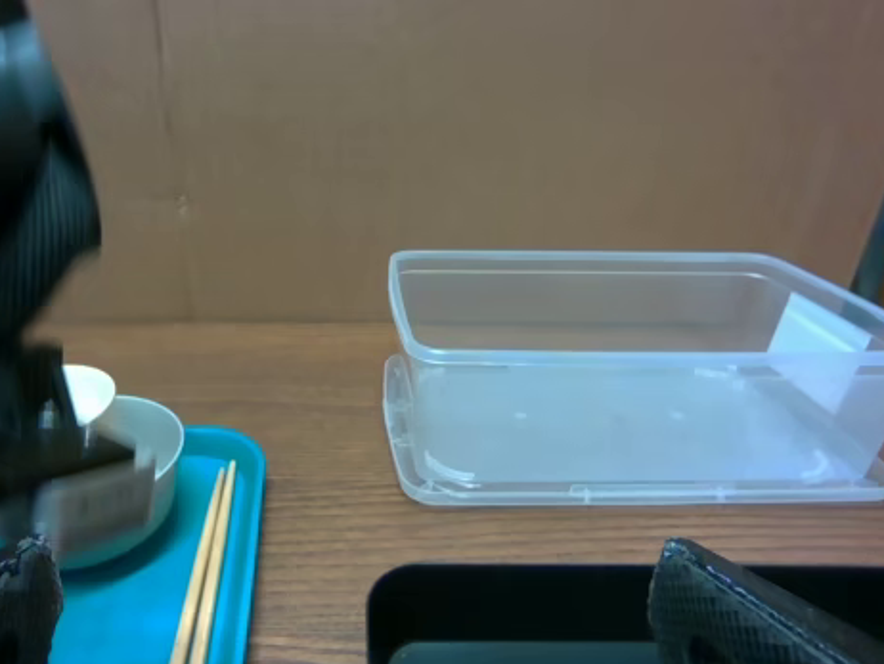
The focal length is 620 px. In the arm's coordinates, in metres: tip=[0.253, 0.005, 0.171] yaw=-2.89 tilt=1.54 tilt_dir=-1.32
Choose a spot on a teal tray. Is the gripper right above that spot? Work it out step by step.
Teal tray: pixel (113, 641)
Spot straight below the gripper: below the picture
Gap right in the picture ≈ -0.113 m
Gap up in the picture ≈ 0.128 m
Picture right, in the arm's axes = (cos(yaw), sin(yaw)) = (cos(-2.89), sin(-2.89)) = (-0.969, -0.249)
Picture up, in the arm's axes = (-sin(yaw), cos(yaw)) = (0.249, -0.969)
Move = gap right × picture right + gap up × picture up = -0.113 × (-0.969, -0.249) + 0.128 × (0.249, -0.969) = (0.141, -0.096) m
Goal = tip + move = (0.253, 0.005) + (0.141, -0.096) = (0.394, -0.091) m
Distance to move = √(0.141² + (-0.096)²) = 0.171 m
Lined up (within 0.02 m)? 0.171 ≥ 0.02, so no
